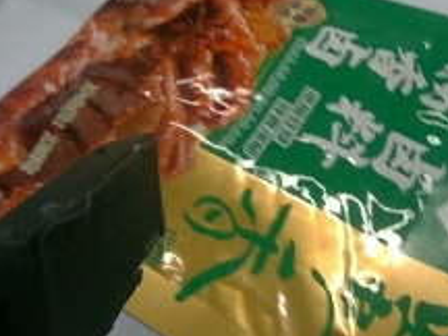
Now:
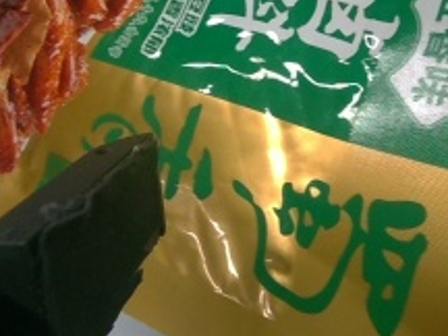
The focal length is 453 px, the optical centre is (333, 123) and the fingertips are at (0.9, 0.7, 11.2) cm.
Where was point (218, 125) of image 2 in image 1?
[303, 223]
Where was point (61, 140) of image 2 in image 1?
[166, 212]
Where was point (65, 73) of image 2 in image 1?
[174, 155]
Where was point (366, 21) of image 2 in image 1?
[421, 164]
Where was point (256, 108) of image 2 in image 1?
[334, 215]
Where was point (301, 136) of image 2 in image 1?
[367, 242]
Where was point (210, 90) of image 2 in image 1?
[299, 193]
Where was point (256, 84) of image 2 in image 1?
[335, 196]
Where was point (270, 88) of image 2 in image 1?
[346, 201]
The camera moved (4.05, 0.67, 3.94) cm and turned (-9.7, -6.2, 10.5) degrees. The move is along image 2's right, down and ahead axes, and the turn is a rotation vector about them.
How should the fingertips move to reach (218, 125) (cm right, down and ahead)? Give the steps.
Match in image 1: (303, 223)
Lens distortion: small
Corrected for the turn = (303, 223) rotated by (9.7, 6.2, -10.5) degrees = (363, 144)
Shift in x = 363 - 218 = 145 px
Pixels from centre = 363 - 333 = 30 px
Depth = (focal length * move right - pixels from centre * move ahead) / shift = (453 * 4.05 - 30 * 3.94) / 145 = (1834.65 - 118.2) / 145 = 1716.45 / 145 = 11.8 cm
Right of the camera = (x - centre x) * depth / focal length = (218 - 333) * 11.8 / 453 = -3.0 cm
Down from the camera = (y - centre y) * depth / focal length = (125 - 123) * 11.8 / 453 = 0.1 cm
Offset = (right, down, depth) - fingertips = (-3.0, 0.1, 11.8) - (0.9, 0.7, 11.2) = (-3.9, -0.6, 0.6) cm
Between the fingers? maybe
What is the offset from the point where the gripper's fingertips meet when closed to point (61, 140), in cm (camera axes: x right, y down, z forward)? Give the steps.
Match in image 1: (166, 212)
Lens distortion: small
Corrected for the turn = (166, 212) rotated by (9.7, 6.2, -10.5) degrees = (234, 156)
Shift in x = 234 - 61 = 173 px
Pixels from centre = 234 - 333 = -99 px
Depth = (focal length * move right - pixels from centre * move ahead) / shift = (453 * 4.05 - (-99) * 3.94) / 173 = (1834.65 - (-390.06)) / 173 = 2224.71 / 173 = 12.9 cm
Right of the camera = (x - centre x) * depth / focal length = (61 - 333) * 12.9 / 453 = -7.7 cm
Down from the camera = (y - centre y) * depth / focal length = (140 - 123) * 12.9 / 453 = 0.5 cm
Offset = (right, down, depth) - fingertips = (-7.7, 0.5, 12.9) - (0.9, 0.7, 11.2) = (-8.6, -0.2, 1.7) cm
Between the fingers? no
